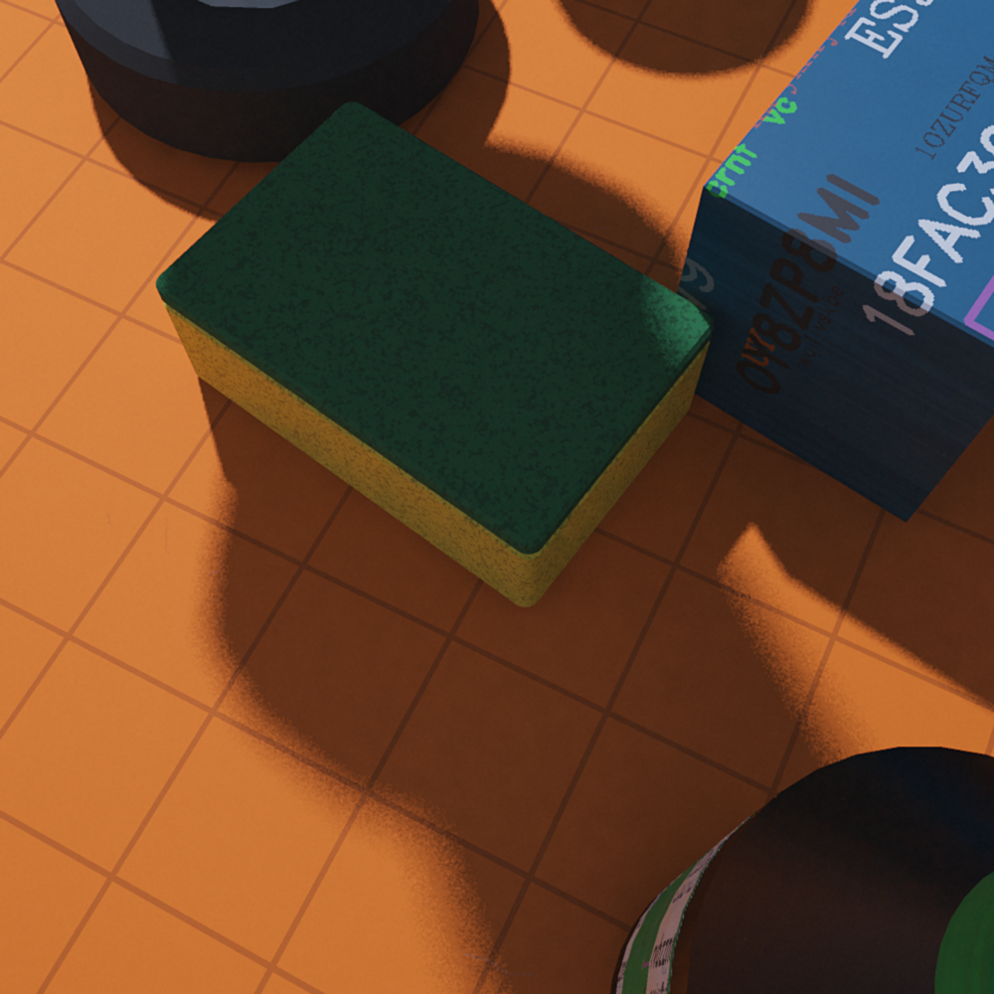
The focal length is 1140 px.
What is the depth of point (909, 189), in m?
0.231
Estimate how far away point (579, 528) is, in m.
0.261
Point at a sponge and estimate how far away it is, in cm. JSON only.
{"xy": [438, 345], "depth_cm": 25.5}
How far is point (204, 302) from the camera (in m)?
0.260
